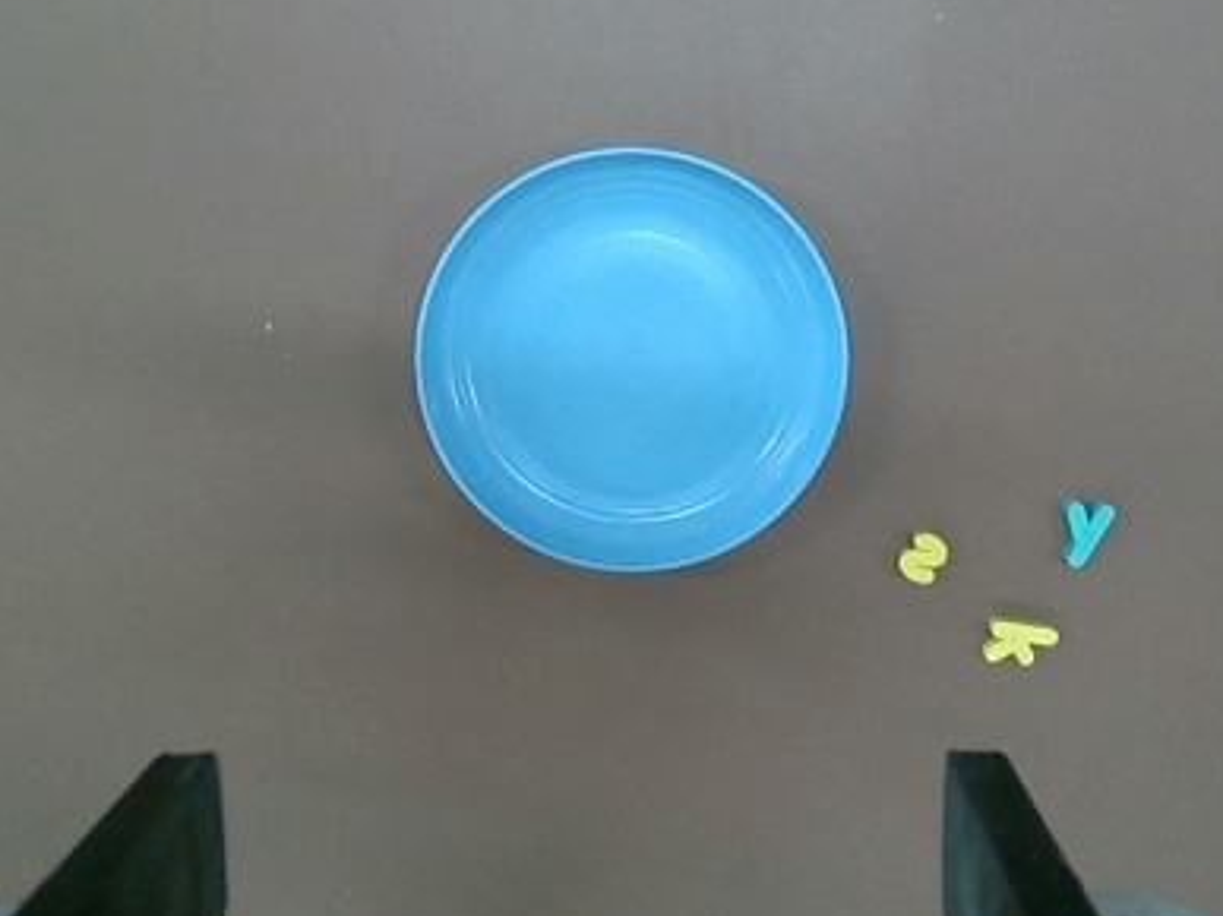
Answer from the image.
1. For a 10 cm opening, is the blue plate at pixel (630,336) narrow enough? Yes or no?
no
2. distance from camera to the blue plate at pixel (630,336)? Give it in cm.
57.8 cm
